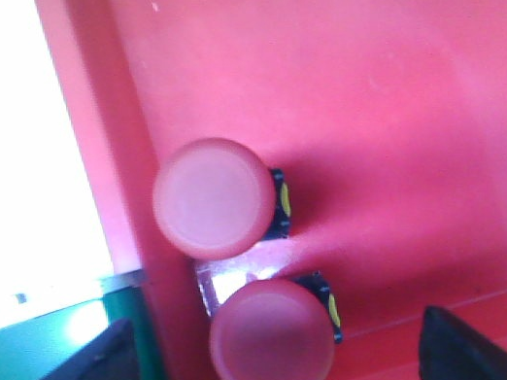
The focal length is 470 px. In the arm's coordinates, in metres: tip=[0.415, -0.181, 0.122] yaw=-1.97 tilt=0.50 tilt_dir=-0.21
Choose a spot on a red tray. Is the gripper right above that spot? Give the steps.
Red tray: at (432, 145)
Going straight down, the gripper lands at: (288, 343)
Gap right in the image ≈ 0.058 m
Gap up in the image ≈ 0.073 m
Image right, in the arm's axes = (cos(yaw), sin(yaw)) = (cos(-1.97), sin(-1.97)) = (-0.389, -0.921)
Image up, in the arm's axes = (-sin(yaw), cos(yaw)) = (0.921, -0.389)
Move = gap right × image right + gap up × image up = 0.058 × (-0.389, -0.921) + 0.073 × (0.921, -0.389) = (0.045, -0.082) m
Goal = tip + move = (0.415, -0.181) + (0.045, -0.082) = (0.460, -0.263) m
Length of the move = √(0.045² + (-0.082)²) = 0.094 m
Lined up (within 0.02 m)? 0.094 ≥ 0.02, so no
